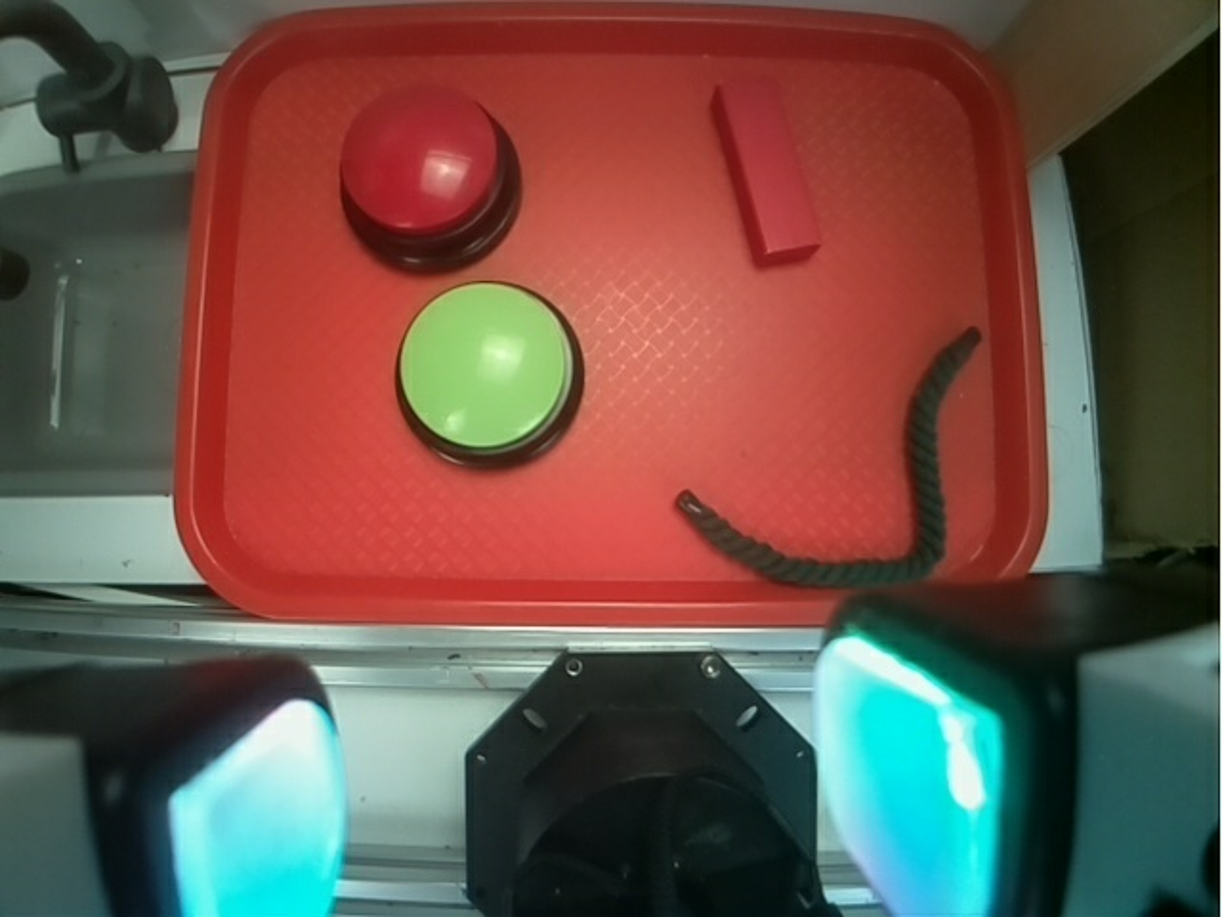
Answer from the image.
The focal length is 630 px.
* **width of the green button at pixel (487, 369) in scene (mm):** 74
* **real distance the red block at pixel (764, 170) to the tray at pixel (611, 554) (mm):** 198
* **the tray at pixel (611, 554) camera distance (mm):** 299
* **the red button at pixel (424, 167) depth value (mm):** 277
